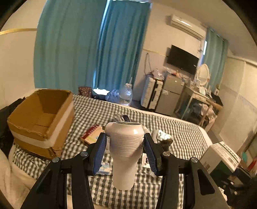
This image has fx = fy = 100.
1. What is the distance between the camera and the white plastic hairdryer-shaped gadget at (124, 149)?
approximately 0.10 metres
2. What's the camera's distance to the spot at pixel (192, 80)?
approximately 1.73 metres
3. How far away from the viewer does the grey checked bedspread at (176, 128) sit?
approximately 0.52 metres
